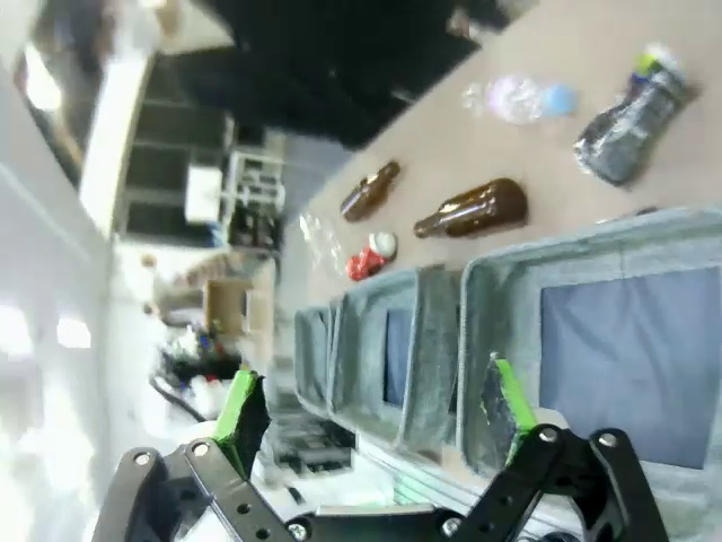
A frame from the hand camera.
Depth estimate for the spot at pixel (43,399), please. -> 99.9 inches
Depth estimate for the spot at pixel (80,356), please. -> 139.8 inches
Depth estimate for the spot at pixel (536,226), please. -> 17.0 inches
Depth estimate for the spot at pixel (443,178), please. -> 23.7 inches
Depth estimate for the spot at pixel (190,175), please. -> 195.0 inches
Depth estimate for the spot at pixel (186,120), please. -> 191.3 inches
